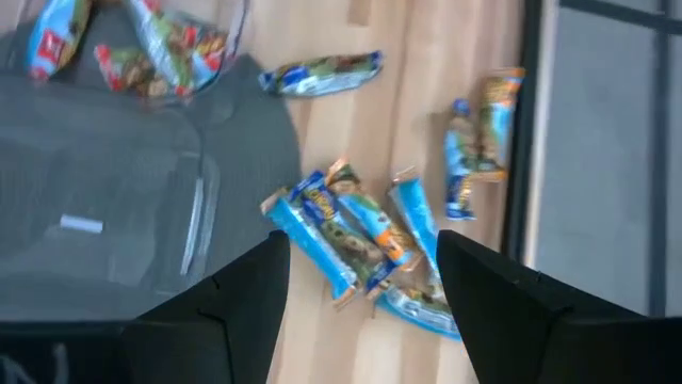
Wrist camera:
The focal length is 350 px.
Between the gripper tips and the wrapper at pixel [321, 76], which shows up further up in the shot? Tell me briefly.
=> In the shot, the wrapper at pixel [321, 76] appears further up.
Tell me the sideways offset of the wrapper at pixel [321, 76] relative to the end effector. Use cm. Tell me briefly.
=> From here, 3.0 centimetres left.
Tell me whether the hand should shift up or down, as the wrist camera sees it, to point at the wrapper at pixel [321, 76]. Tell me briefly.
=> Go up to aim at the wrapper at pixel [321, 76].
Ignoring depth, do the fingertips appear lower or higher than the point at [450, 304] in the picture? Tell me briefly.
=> The fingertips are higher in the picture.
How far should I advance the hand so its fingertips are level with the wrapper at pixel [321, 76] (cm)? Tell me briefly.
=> Still 28.5 centimetres.
